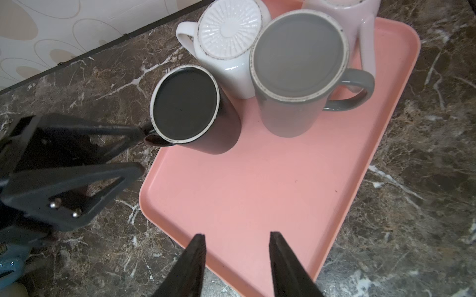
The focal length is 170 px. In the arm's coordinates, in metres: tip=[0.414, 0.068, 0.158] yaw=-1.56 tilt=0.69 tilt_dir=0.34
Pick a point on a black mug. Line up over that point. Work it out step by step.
Black mug: pixel (196, 113)
Going straight down, the gripper lands at: (262, 205)
Offset right in the picture ≈ -0.052 m
Offset up in the picture ≈ 0.094 m
Picture right, in the arm's axes = (cos(yaw), sin(yaw)) = (cos(-1.56), sin(-1.56)) = (0.011, -1.000)
Picture up, in the arm's axes = (-sin(yaw), cos(yaw)) = (1.000, 0.011)
Move = offset right * picture right + offset up * picture up = -0.052 * (0.011, -1.000) + 0.094 * (1.000, 0.011) = (0.093, 0.053) m
Goal = tip + move = (0.414, 0.068) + (0.093, 0.053) = (0.507, 0.121) m
Distance to move = sqrt(0.093^2 + 0.053^2) = 0.107 m
Lined up to begin with (within 0.02 m)? 0.107 >= 0.02, so no
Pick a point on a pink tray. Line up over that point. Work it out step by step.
Pink tray: pixel (257, 205)
Going straight down, the gripper lands at: (262, 205)
Offset right in the picture ≈ -0.007 m
Offset up in the picture ≈ -0.002 m
Picture right, in the arm's axes = (cos(yaw), sin(yaw)) = (cos(-1.56), sin(-1.56)) = (0.011, -1.000)
Picture up, in the arm's axes = (-sin(yaw), cos(yaw)) = (1.000, 0.011)
Move = offset right * picture right + offset up * picture up = -0.007 * (0.011, -1.000) + (-0.002) * (1.000, 0.011) = (-0.002, 0.007) m
Goal = tip + move = (0.414, 0.068) + (-0.002, 0.007) = (0.412, 0.075) m
Distance to move = sqrt((-0.002)^2 + 0.007^2) = 0.007 m
Lined up to begin with (within 0.02 m)? 0.007 < 0.02, so yes
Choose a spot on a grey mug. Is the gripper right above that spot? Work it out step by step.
Grey mug: pixel (299, 67)
Going straight down, the gripper lands at: (262, 205)
Offset right in the picture ≈ 0.044 m
Offset up in the picture ≈ 0.113 m
Picture right, in the arm's axes = (cos(yaw), sin(yaw)) = (cos(-1.56), sin(-1.56)) = (0.011, -1.000)
Picture up, in the arm's axes = (-sin(yaw), cos(yaw)) = (1.000, 0.011)
Move = offset right * picture right + offset up * picture up = 0.044 * (0.011, -1.000) + 0.113 * (1.000, 0.011) = (0.113, -0.043) m
Goal = tip + move = (0.414, 0.068) + (0.113, -0.043) = (0.527, 0.025) m
Distance to move = sqrt(0.113^2 + (-0.043)^2) = 0.121 m
Lined up (within 0.02 m)? 0.121 >= 0.02, so no
